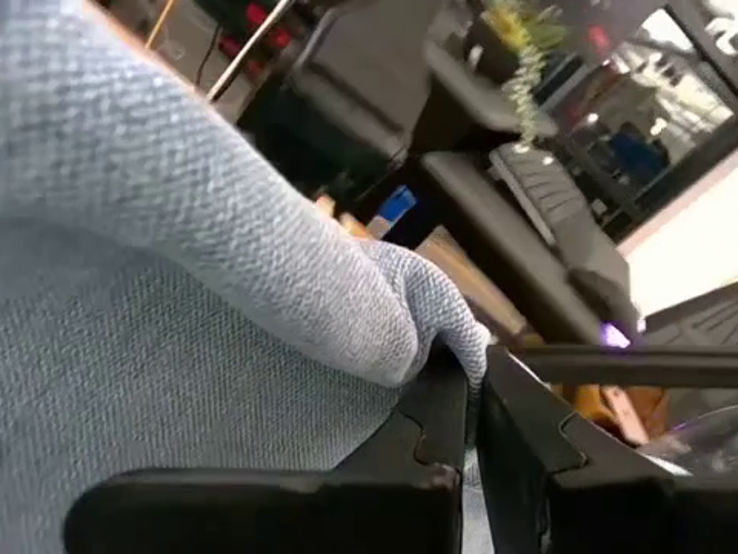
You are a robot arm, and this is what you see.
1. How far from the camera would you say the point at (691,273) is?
282.1 centimeters.
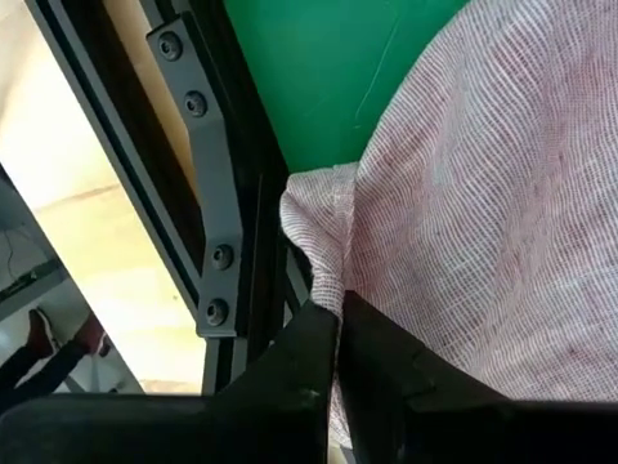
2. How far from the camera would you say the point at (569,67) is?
11.1 centimeters.
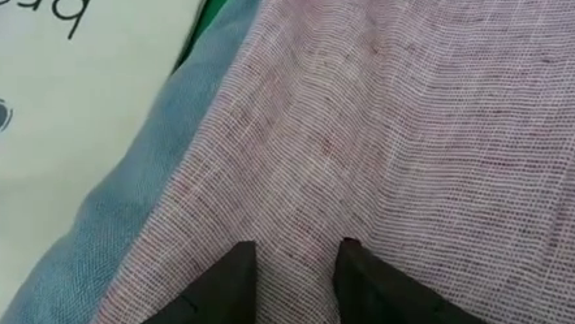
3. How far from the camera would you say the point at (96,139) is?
18.7 centimeters.
